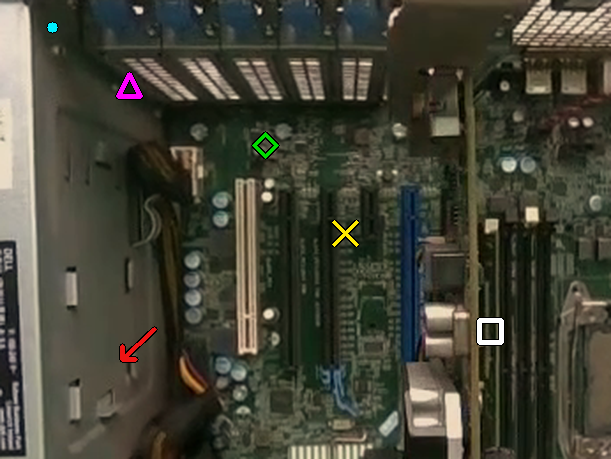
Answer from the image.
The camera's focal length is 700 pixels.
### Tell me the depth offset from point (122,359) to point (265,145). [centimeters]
6.3cm

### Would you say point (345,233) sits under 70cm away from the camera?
yes

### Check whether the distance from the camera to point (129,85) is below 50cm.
yes

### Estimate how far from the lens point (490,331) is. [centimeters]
34.7cm

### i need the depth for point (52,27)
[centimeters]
23.0cm

